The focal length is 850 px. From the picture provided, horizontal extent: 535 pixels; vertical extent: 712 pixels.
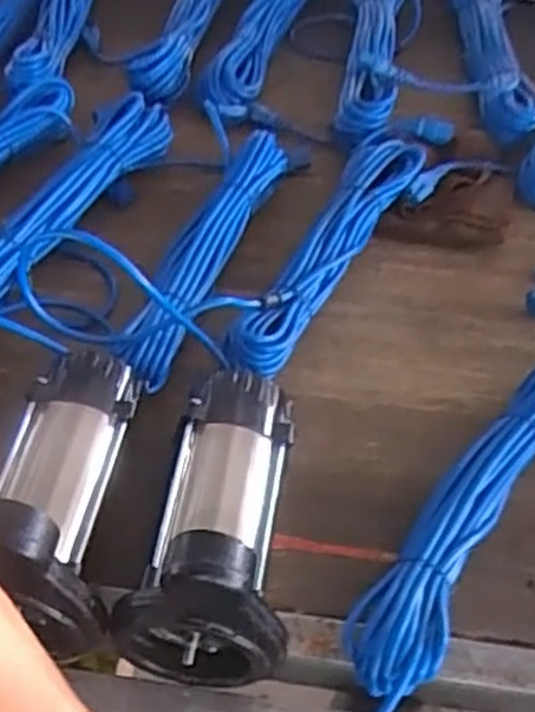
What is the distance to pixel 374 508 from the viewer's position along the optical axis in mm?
712

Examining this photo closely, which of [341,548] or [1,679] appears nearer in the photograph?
[1,679]

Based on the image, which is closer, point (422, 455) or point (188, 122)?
point (422, 455)

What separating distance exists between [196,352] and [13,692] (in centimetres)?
47.2

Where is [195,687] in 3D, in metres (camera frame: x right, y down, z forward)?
(-0.053, 0.247, 0.600)

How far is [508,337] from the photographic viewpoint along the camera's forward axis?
861 mm

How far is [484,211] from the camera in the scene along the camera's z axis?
3.104 ft

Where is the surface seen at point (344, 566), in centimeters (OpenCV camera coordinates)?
(6.0, 17.2, 67.9)

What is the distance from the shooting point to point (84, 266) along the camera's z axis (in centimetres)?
87.3

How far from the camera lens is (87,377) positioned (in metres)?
0.693

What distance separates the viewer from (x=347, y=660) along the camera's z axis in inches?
24.53

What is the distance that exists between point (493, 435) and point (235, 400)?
21.8 cm

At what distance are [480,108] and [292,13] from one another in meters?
0.288

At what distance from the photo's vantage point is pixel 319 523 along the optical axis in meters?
0.701

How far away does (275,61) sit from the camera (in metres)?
1.096

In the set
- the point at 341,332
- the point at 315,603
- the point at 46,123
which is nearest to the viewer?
the point at 315,603

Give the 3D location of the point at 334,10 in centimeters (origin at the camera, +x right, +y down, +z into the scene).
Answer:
(8.0, -44.4, 120.5)

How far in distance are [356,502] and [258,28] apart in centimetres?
65.4

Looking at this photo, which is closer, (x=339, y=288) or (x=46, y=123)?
(x=339, y=288)

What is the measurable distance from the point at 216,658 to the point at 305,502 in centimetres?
16.1

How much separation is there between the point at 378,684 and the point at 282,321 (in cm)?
33.3

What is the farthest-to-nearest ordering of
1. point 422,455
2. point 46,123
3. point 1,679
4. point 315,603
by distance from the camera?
point 46,123 → point 422,455 → point 315,603 → point 1,679

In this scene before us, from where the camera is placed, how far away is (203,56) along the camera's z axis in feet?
3.624
